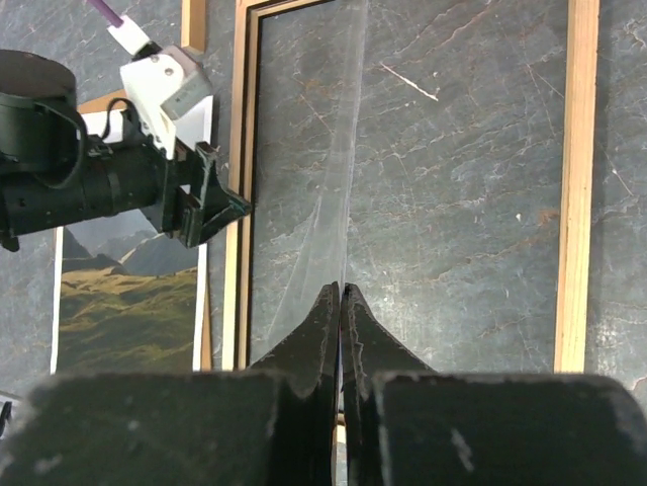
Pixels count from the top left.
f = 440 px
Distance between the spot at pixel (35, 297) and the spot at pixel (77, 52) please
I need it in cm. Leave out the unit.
37.0
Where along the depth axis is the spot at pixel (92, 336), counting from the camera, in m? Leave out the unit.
0.609
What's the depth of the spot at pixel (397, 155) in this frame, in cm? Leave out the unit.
39.0
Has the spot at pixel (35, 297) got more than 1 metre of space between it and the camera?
no
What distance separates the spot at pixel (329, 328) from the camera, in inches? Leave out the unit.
4.0
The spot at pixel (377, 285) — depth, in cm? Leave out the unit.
39.8
